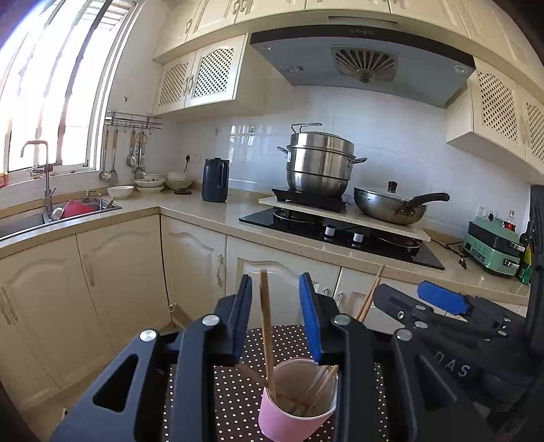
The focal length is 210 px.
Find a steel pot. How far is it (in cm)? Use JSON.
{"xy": [390, 207], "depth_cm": 63.5}
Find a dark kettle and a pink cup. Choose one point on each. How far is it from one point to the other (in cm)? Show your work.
Dark kettle: pixel (216, 169), depth ~ 101.7 cm
Pink cup: pixel (293, 375), depth ~ 19.2 cm
Difference in the image plane ~ 56.0 cm
Depth difference = 101.7 - 19.2 = 82.5 cm
Straight-line distance = sqrt(difference in the image plane**2 + depth difference**2) = sqrt(56.0**2 + 82.5**2) = 99.7 cm
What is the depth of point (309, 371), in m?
0.192
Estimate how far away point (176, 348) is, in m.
0.065
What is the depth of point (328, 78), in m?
0.884
